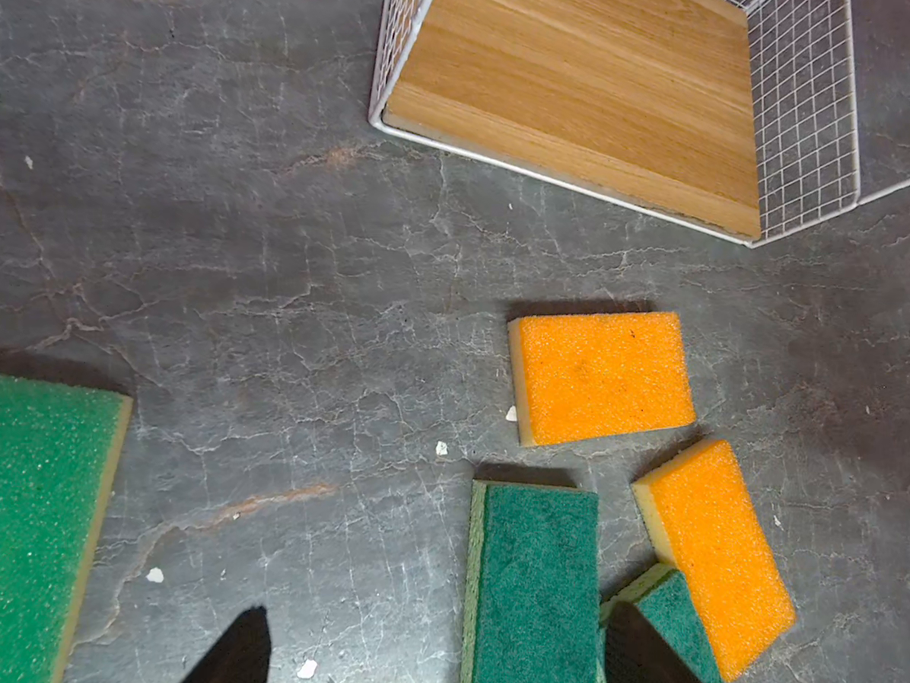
If the orange sponge located at (694,498) were moved to the right, would it end up farther from the gripper? -> Yep.
answer left or right: which way must the dark green sponge located at (658,593) move to be horizontally centred in the image? -> Left.
Does the gripper overshoot the orange sponge located at (694,498) with its fingertips when it advances 0.3 m in its pointing direction? -> Yep.
